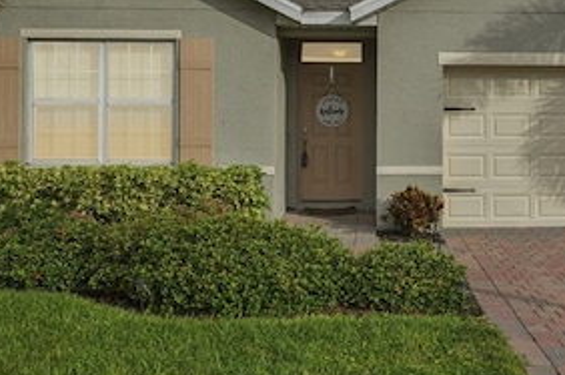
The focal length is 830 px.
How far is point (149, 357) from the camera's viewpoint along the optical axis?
5677 millimetres

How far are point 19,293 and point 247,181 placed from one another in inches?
158

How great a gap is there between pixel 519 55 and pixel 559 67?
0.67 m

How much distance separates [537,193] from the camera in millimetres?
11842

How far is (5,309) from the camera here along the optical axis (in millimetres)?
7062

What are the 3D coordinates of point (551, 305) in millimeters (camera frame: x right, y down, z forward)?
(2356, 1042, 7060)

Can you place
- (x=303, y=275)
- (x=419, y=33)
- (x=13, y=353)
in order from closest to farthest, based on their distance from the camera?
(x=13, y=353) → (x=303, y=275) → (x=419, y=33)

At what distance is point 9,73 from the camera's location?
11.9m

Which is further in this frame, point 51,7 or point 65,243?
point 51,7

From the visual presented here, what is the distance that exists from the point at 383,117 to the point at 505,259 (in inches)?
124

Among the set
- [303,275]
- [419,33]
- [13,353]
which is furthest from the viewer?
[419,33]

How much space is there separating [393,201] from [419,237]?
28.2 inches

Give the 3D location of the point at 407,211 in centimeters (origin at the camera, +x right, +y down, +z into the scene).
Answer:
(171, 33, 1118)

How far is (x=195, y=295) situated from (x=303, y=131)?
7.07m

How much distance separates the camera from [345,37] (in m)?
13.1

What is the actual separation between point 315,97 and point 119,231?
6338mm

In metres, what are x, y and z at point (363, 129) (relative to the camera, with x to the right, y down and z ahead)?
(1.36, -0.97, 13.70)

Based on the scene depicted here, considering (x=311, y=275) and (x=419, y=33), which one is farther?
(x=419, y=33)

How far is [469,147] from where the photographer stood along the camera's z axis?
1193cm

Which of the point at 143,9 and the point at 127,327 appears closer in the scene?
the point at 127,327

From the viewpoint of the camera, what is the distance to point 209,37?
11.7m

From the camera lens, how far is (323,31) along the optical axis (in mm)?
12342

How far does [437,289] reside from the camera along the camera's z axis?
22.7 ft
